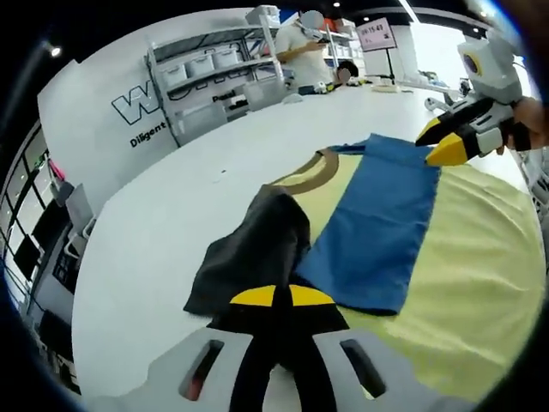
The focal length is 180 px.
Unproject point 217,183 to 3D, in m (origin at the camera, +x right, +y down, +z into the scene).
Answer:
(-0.112, -0.041, 0.318)

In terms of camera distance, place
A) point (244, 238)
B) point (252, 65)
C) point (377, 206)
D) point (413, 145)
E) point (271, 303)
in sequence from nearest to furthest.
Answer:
1. point (271, 303)
2. point (244, 238)
3. point (377, 206)
4. point (413, 145)
5. point (252, 65)

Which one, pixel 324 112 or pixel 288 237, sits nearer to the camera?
pixel 288 237

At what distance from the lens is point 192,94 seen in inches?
77.50

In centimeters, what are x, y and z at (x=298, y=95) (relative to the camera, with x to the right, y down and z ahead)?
(10.9, -60.2, 86.6)

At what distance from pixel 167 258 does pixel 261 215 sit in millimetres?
151

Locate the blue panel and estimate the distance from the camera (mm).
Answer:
[374,227], 153 mm

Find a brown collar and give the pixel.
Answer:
[313, 172]

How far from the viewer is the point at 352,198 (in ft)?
0.632

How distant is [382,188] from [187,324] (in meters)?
0.252

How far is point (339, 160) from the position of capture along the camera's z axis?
261 mm

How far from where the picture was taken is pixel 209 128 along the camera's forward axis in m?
1.645

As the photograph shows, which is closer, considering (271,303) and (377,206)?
(271,303)

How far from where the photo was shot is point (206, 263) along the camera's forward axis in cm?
16.2

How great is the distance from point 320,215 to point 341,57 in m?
4.218

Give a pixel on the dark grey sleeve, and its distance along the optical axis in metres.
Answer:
[257, 245], 0.141 metres

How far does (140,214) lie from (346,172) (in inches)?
16.64

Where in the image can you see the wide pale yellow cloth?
(467, 275)

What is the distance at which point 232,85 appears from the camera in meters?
2.297

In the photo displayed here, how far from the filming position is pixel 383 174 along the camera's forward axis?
21.1 centimetres

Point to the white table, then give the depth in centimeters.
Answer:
[163, 214], 29.0 centimeters

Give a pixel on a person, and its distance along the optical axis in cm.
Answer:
[300,51], 96.6 cm

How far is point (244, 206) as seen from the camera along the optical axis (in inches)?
9.40
